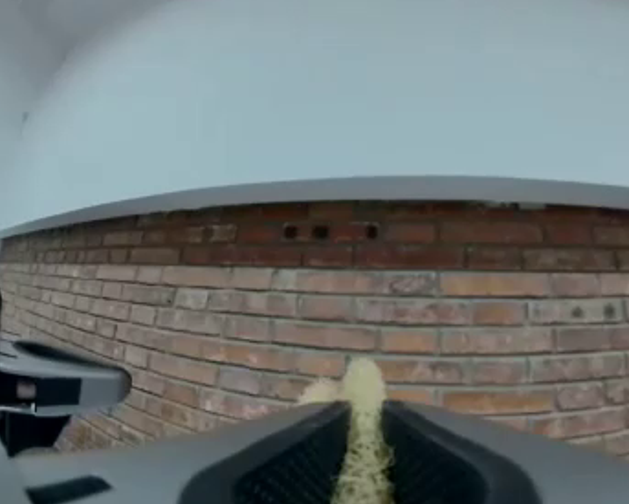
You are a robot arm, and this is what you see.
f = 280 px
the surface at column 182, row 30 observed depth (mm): 955
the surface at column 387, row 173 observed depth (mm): 475
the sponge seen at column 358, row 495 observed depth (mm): 86
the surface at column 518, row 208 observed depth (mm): 506
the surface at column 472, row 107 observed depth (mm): 464
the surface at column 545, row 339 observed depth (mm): 415
